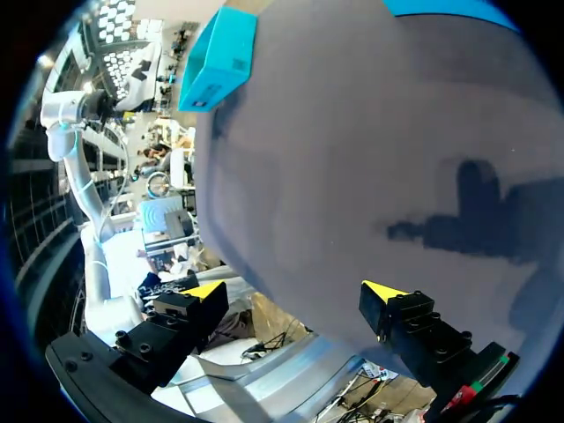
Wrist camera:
sensor-to-spot at column 290, row 358 distance ... 55 cm.
the spot at column 182, row 246 observed depth ... 383 cm.
camera proximity the spot at column 242, row 206 vs the spot at column 305, row 202 ... The spot at column 305, row 202.
